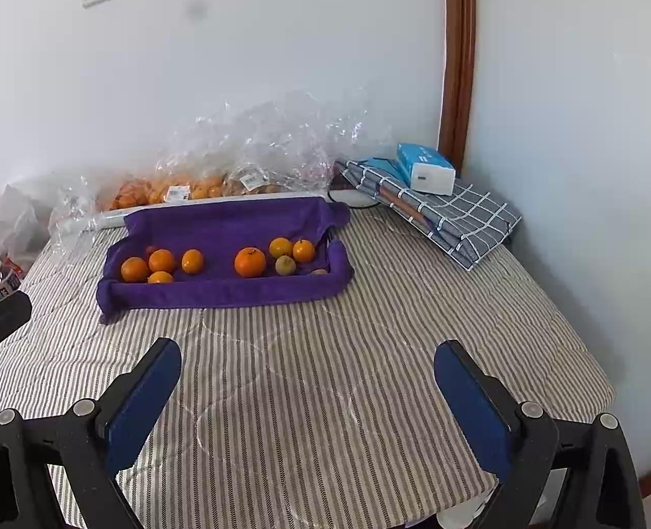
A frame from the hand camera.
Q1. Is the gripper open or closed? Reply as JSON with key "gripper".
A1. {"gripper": "open"}

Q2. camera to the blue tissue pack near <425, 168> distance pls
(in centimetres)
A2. Looking through the camera, the blue tissue pack near <425, 168> is about 54.5 centimetres away.

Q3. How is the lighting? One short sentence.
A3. The scene is brightly and fairly evenly lit.

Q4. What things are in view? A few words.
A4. Fruit, purple cloth, plastic bags, checkered cloth, blue-and-white pack, striped bedding, gripper jaws

